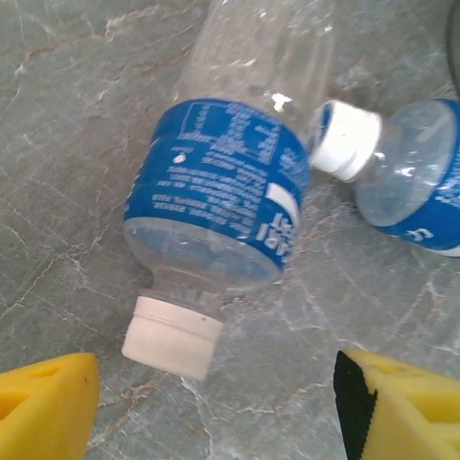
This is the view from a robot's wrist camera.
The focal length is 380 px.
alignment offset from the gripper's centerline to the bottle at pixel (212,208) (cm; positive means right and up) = (-0.1, 2.9)
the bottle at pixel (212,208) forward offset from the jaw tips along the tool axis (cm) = 3.6
